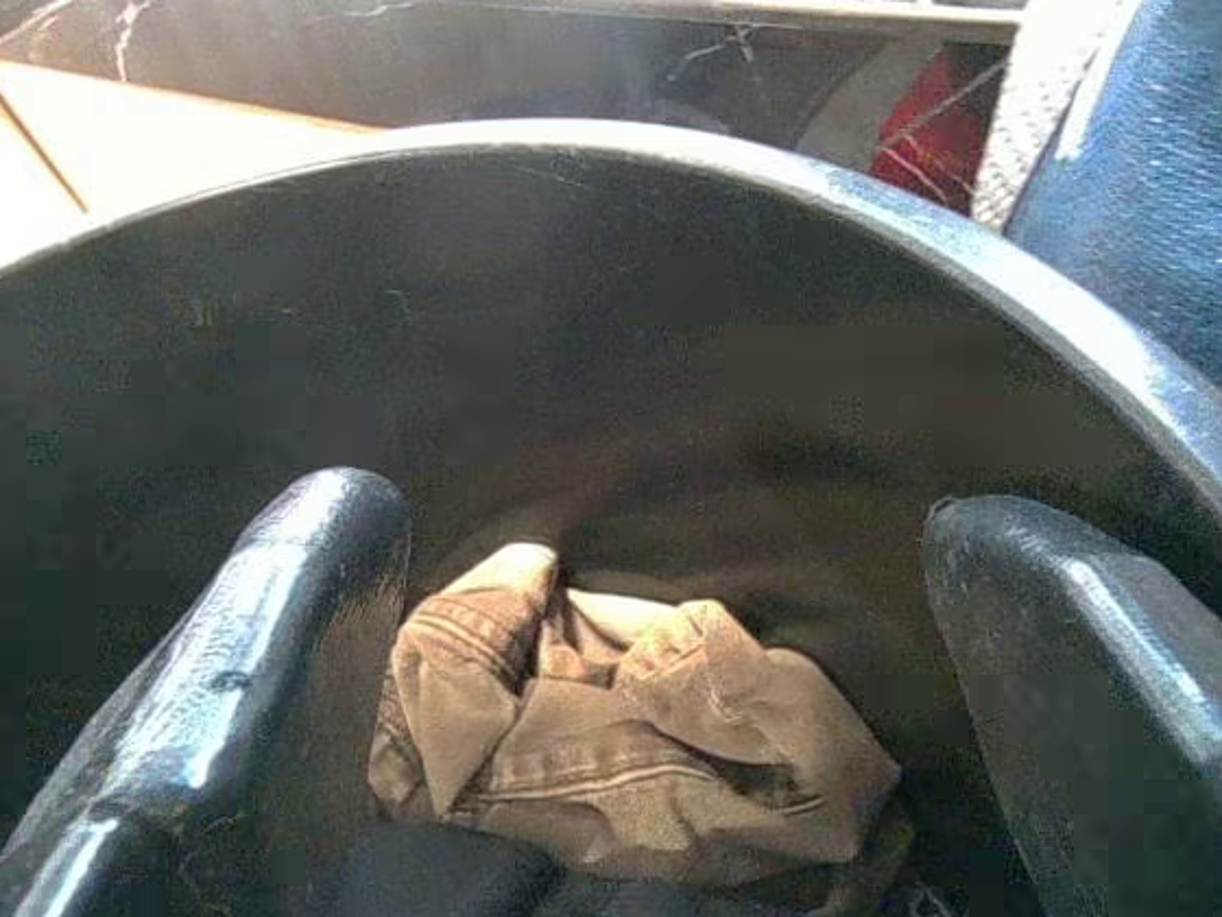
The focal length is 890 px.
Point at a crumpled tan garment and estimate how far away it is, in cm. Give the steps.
Location: (629, 736)
Edges: (597, 877), (680, 604)
Apparent span = √((680 - 597)² + (877 - 604)²) = 285 px
Real span ≈ 7.6 cm
Distance = focal length · real span / apparent span = 890 · 7.6 / 285 = 23.7 cm
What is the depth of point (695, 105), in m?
0.391
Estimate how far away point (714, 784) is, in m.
0.214
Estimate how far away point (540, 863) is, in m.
0.208
